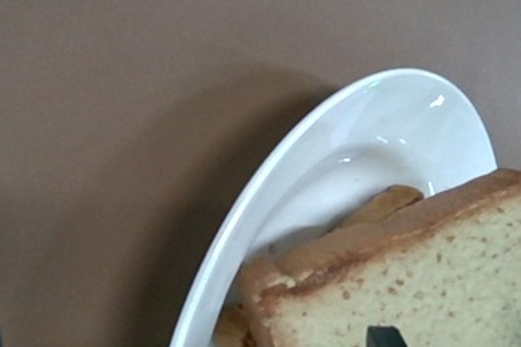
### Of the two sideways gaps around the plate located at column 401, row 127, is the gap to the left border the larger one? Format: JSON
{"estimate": "yes"}

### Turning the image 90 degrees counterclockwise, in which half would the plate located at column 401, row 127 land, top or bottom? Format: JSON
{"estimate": "top"}

